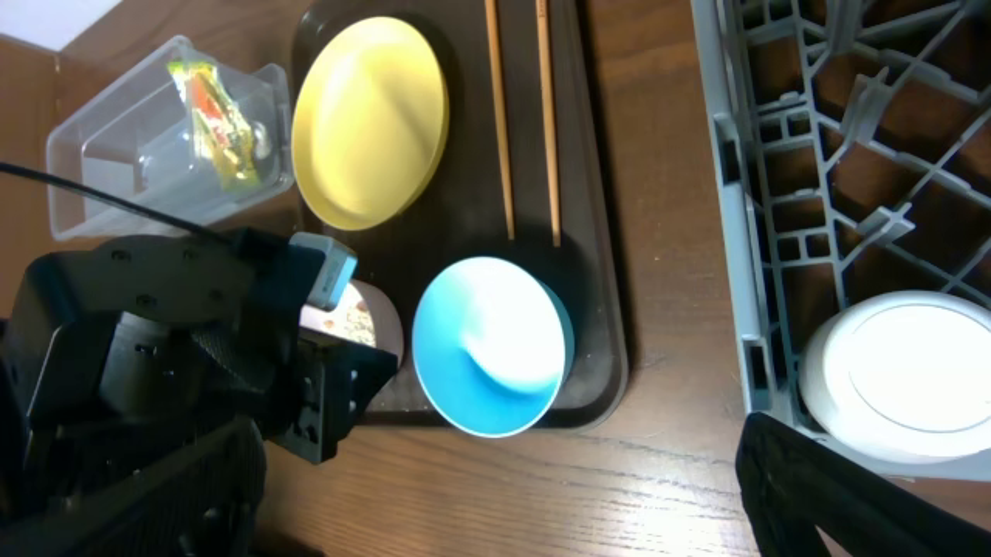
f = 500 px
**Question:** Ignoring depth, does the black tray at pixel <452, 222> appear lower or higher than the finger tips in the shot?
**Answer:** The black tray at pixel <452, 222> is higher in the shot.

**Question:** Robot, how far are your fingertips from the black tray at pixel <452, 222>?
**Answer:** I'd put it at 32.2 cm.

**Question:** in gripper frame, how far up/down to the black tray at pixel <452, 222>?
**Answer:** It's 5.8 cm down in the gripper's frame.

